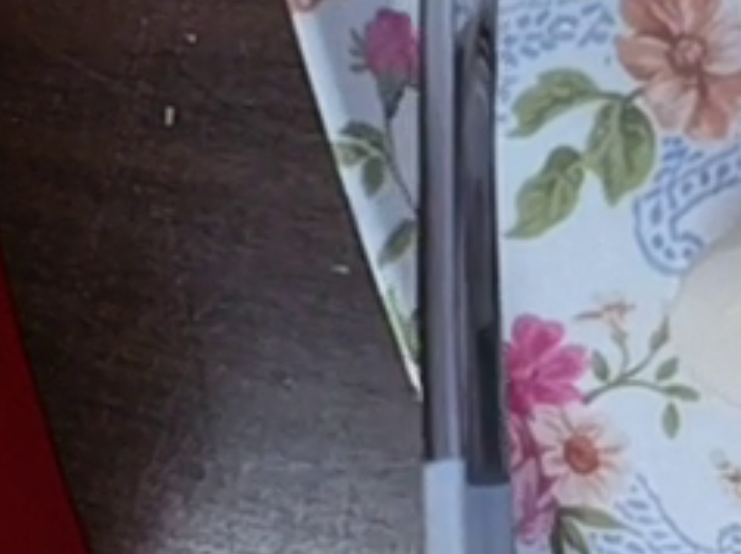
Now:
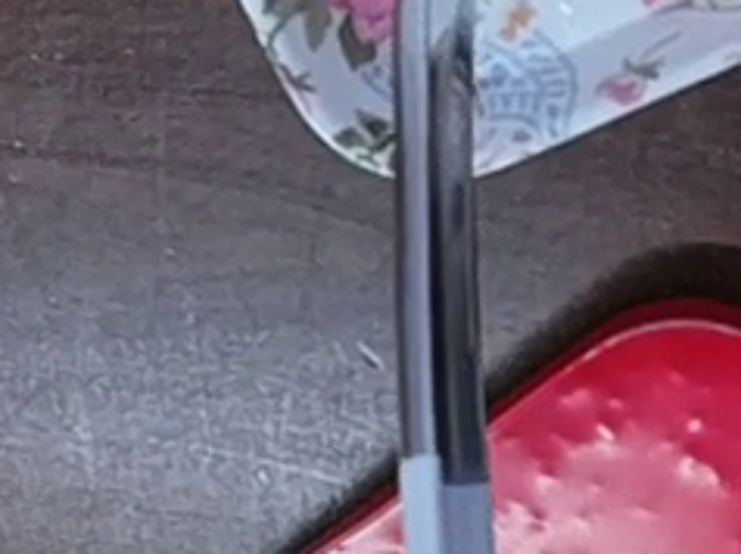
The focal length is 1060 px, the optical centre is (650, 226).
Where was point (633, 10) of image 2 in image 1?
out of view
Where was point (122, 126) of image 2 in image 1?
out of view
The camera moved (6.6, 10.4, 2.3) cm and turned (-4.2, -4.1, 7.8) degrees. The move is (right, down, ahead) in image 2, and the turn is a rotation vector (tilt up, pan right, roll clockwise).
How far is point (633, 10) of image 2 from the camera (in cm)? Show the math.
Match in image 1: out of view, so can't triangulate
Estimated depth ≈ 15.4 cm
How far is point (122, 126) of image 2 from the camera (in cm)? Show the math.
Match in image 1: out of view, so can't triangulate
Estimated depth ≈ 16.6 cm
